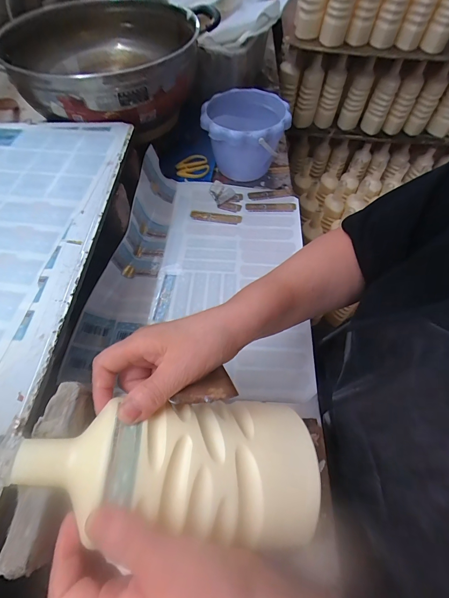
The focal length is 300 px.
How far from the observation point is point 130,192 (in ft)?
1.474

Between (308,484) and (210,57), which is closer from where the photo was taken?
(308,484)

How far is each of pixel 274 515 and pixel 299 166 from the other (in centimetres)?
135.3

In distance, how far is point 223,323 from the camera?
25.4 centimetres

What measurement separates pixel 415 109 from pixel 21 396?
1455 millimetres

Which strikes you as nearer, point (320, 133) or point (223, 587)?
point (223, 587)

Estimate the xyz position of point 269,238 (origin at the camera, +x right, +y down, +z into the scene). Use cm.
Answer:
(7.7, -10.4, 52.2)

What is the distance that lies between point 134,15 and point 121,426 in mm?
727

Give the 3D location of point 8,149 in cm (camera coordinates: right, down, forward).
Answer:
(-31.3, -21.7, 44.0)

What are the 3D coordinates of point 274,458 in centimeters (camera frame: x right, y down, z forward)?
(3.9, 12.4, 23.6)

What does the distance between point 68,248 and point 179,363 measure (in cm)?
21.1

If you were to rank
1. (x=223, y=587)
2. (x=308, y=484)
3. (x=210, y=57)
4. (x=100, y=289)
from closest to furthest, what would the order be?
(x=223, y=587) → (x=308, y=484) → (x=100, y=289) → (x=210, y=57)

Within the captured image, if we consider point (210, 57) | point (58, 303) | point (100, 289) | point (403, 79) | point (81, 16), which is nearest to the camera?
point (58, 303)

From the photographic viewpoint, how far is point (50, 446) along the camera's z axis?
21.4 centimetres

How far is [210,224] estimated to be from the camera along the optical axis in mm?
544

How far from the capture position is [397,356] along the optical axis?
9.47 inches

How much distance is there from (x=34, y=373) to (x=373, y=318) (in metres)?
0.313

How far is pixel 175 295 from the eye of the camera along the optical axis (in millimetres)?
458

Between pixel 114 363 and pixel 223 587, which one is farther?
pixel 114 363

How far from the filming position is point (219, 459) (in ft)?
0.725

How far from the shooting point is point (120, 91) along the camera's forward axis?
0.437 m

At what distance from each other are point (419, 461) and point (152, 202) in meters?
0.494

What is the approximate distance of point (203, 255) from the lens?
50.3 centimetres
